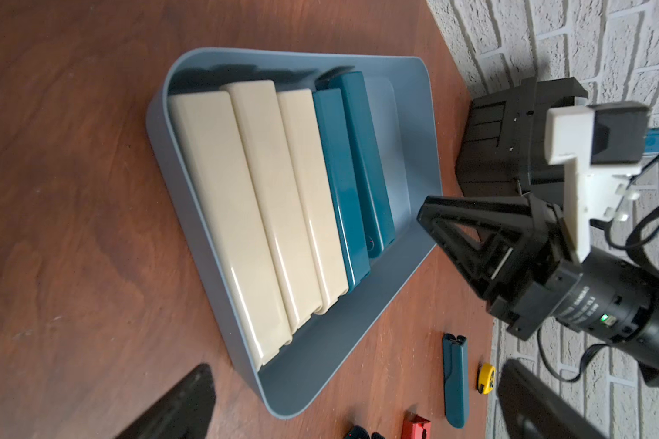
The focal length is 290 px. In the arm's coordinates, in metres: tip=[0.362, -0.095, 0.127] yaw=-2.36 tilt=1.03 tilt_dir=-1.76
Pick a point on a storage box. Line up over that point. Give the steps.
Storage box: pixel (289, 380)
Going straight down, the gripper lands at: (224, 317)
Gap right in the picture ≈ 0.048 m
Gap up in the picture ≈ -0.052 m
Picture right, in the arm's axes = (cos(yaw), sin(yaw)) = (cos(-2.36), sin(-2.36)) = (-0.710, -0.704)
Picture up, in the arm's axes = (-sin(yaw), cos(yaw)) = (0.704, -0.710)
Move = gap right * picture right + gap up * picture up = 0.048 * (-0.710, -0.704) + (-0.052) * (0.704, -0.710) = (-0.071, 0.003) m
Target = tip + move = (0.362, -0.095) + (-0.071, 0.003) = (0.291, -0.092) m
Distance to move = sqrt((-0.071)^2 + 0.003^2) = 0.071 m
Already lined up (within 0.02 m)? 0.071 >= 0.02, so no
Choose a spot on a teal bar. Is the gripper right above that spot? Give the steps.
Teal bar: pixel (327, 97)
Going straight down, the gripper lands at: (224, 317)
Gap right in the picture ≈ 0.065 m
Gap up in the picture ≈ 0.120 m
Picture right, in the arm's axes = (cos(yaw), sin(yaw)) = (cos(-2.36), sin(-2.36)) = (-0.710, -0.704)
Picture up, in the arm's axes = (-sin(yaw), cos(yaw)) = (0.704, -0.710)
Move = gap right * picture right + gap up * picture up = 0.065 * (-0.710, -0.704) + 0.120 * (0.704, -0.710) = (0.038, -0.131) m
Target = tip + move = (0.362, -0.095) + (0.038, -0.131) = (0.400, -0.226) m
Distance to move = sqrt(0.038^2 + (-0.131)^2) = 0.136 m
Lined up (within 0.02 m)? 0.136 >= 0.02, so no
